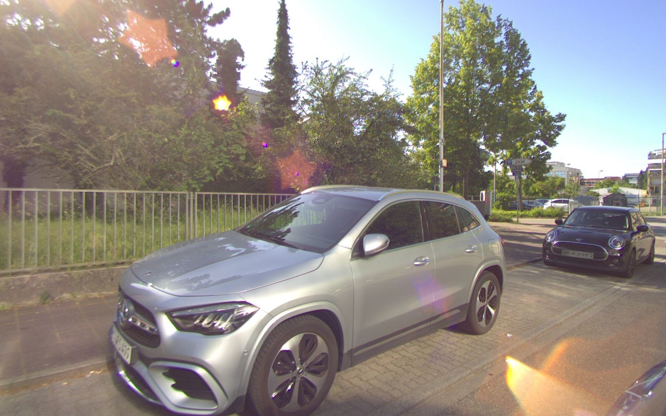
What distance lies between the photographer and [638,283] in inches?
291

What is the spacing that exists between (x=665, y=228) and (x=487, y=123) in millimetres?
10024

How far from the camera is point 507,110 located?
2183 centimetres

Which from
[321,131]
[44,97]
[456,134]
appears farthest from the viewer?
[456,134]

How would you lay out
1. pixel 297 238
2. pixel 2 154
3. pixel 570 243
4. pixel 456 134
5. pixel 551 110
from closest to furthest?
pixel 297 238
pixel 2 154
pixel 570 243
pixel 456 134
pixel 551 110

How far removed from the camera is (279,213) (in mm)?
4190

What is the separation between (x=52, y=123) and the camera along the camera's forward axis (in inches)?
287

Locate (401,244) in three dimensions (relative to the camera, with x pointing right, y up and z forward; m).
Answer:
(0.72, -0.37, 4.05)

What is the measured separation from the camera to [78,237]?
236 inches

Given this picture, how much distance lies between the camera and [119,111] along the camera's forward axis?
8701 millimetres

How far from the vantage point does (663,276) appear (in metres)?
7.99

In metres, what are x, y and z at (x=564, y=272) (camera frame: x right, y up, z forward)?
(4.92, -1.32, 8.17)

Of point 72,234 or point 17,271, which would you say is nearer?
point 17,271

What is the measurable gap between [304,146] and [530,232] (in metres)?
9.92

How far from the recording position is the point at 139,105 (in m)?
7.65

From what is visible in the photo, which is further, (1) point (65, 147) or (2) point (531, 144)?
(2) point (531, 144)

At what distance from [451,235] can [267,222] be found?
195cm

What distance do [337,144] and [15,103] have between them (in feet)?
27.0

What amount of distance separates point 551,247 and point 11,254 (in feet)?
32.5

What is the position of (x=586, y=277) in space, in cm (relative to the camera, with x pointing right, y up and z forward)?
(513, -136, 778)

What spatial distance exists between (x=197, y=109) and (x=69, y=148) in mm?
2744

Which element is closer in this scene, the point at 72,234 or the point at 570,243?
the point at 72,234

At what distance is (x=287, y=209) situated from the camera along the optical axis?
427 centimetres
